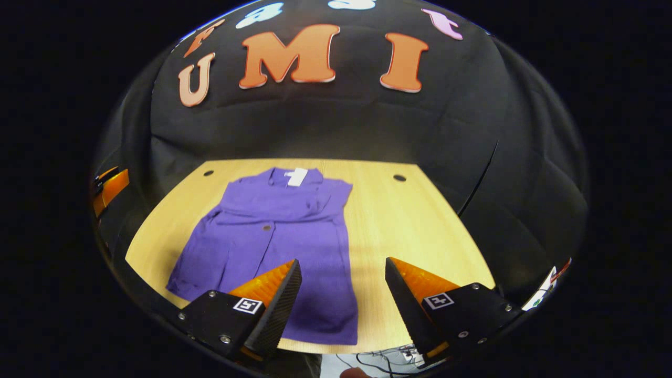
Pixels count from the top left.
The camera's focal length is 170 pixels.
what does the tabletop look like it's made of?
It looks like light wood or a wood-effect laminate.
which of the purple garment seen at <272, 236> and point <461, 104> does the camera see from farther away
point <461, 104>
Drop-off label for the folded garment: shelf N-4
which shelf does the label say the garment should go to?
It should go to shelf N-4.
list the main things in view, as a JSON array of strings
["purple garment", "light wooden table", "black backdrop", "colored letters", "gripper jaws", "cables"]
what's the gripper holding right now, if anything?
Nothing, the jaws are open.
